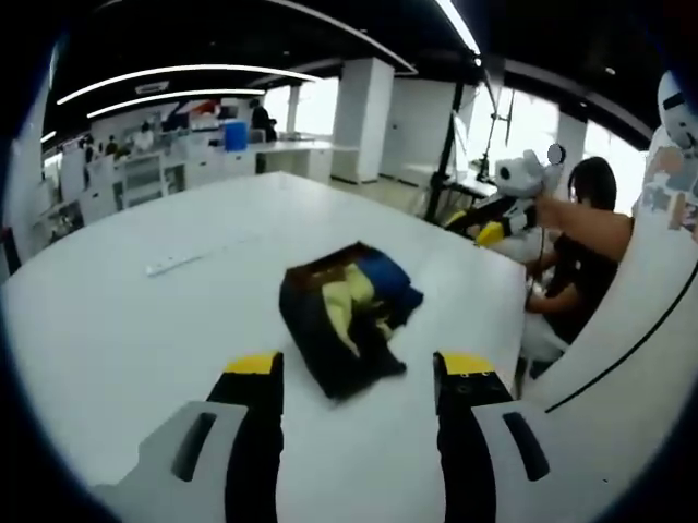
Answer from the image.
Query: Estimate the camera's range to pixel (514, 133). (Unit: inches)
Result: 120
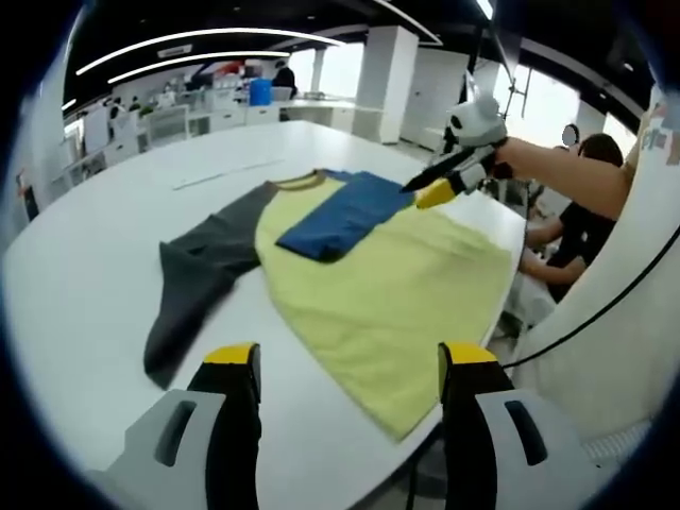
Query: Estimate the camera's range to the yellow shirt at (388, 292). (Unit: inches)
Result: 10
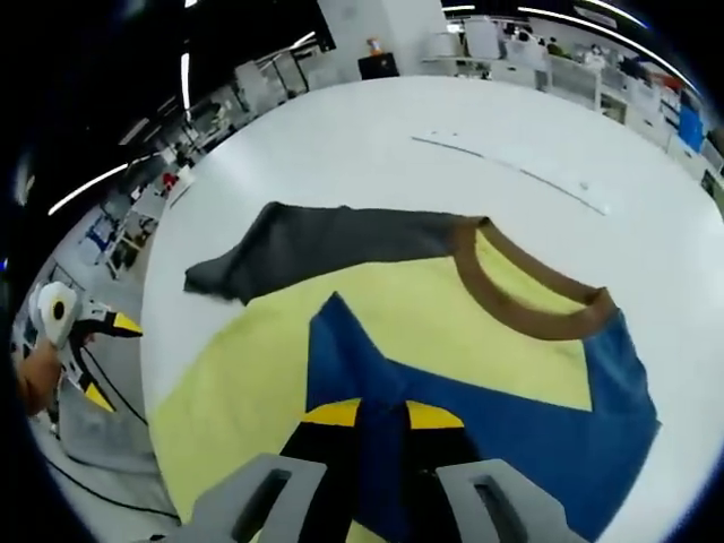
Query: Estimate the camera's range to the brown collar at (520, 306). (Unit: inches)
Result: 5
